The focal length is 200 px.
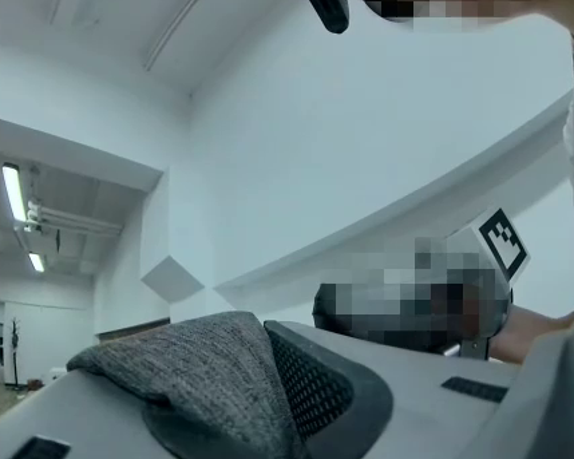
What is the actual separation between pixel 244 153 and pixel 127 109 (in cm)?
95.8

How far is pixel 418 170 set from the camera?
47.7cm

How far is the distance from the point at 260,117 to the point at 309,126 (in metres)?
0.319

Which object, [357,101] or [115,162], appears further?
[115,162]

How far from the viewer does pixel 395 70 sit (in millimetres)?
545

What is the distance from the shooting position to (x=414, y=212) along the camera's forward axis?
1.926 ft

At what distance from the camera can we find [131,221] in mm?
2220

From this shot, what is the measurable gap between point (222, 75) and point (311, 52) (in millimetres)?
870

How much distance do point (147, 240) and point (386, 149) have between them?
1167mm

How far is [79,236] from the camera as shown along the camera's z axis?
2800mm

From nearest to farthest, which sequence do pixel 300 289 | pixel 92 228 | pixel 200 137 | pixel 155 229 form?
1. pixel 300 289
2. pixel 155 229
3. pixel 200 137
4. pixel 92 228

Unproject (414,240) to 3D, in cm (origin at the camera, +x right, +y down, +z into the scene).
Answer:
(38.8, 3.3, 57.9)

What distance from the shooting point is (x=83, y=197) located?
2.153 meters

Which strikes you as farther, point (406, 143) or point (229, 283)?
point (229, 283)

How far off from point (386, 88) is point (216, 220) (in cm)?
86.5

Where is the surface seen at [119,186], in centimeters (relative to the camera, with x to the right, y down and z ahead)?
(-227.6, -59.2, 219.4)

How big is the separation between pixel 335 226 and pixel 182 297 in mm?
833

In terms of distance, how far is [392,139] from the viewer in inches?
20.71

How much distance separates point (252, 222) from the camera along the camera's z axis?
30.65 inches

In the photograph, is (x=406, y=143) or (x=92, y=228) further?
(x=92, y=228)

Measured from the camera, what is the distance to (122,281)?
2060 mm

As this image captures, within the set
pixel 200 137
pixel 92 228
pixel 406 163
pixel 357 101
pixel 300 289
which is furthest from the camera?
pixel 92 228

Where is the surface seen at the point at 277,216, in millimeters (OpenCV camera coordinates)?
(-32, -47, 710)
